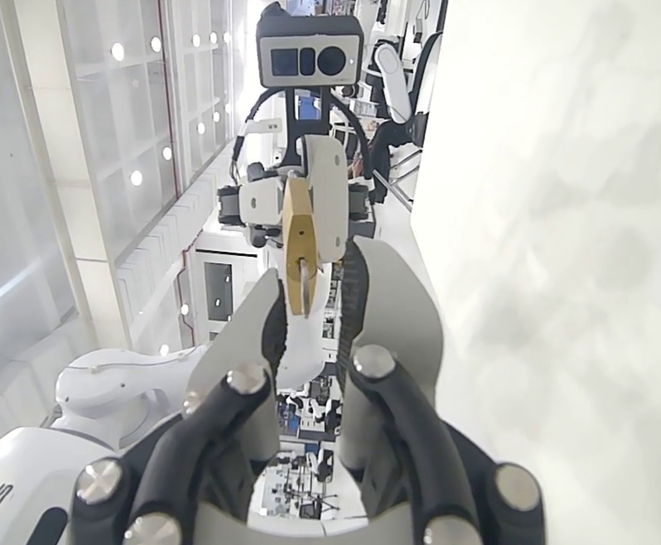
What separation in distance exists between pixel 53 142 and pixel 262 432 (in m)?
4.74

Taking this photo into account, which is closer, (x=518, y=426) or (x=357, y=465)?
(x=357, y=465)

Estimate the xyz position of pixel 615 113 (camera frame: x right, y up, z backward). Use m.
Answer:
(0.207, 0.115, -0.289)

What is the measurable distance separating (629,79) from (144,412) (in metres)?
0.66

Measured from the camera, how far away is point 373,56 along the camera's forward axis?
2348 mm

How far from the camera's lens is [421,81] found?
8.619ft

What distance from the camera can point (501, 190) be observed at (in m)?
0.47

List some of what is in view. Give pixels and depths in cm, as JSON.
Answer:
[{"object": "brass padlock", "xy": [301, 246], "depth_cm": 15.2}]

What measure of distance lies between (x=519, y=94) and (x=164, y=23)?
6.32 m

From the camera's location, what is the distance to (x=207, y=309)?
6.32 metres

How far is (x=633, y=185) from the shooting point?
0.27 meters

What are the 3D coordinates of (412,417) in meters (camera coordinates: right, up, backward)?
(0.017, -0.029, -0.079)

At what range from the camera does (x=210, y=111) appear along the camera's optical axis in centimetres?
641.2

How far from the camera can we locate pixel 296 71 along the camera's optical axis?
24.1cm

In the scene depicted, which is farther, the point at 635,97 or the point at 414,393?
the point at 635,97

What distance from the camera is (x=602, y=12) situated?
30.1cm

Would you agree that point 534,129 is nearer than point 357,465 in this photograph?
No

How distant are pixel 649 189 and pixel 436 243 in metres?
0.46
